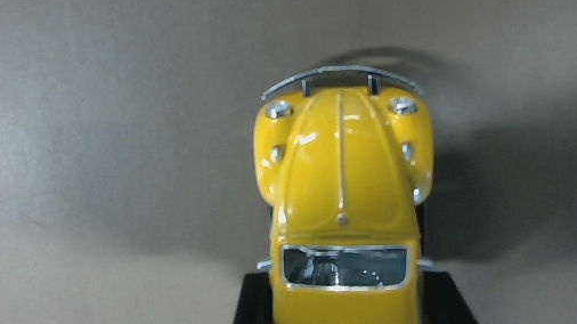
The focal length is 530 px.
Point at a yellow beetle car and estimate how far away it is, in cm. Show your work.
Location: (342, 137)
Opposite edges: (271, 227), (417, 227)
Size in the image = 417 - 271 = 146 px
Actual size ≈ 3.5 cm
Distance from the camera = focal length * actual size / size in the image = 530 * 3.5 / 146 = 12.7 cm
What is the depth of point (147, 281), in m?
0.178
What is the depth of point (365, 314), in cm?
12.4
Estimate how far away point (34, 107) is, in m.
0.168
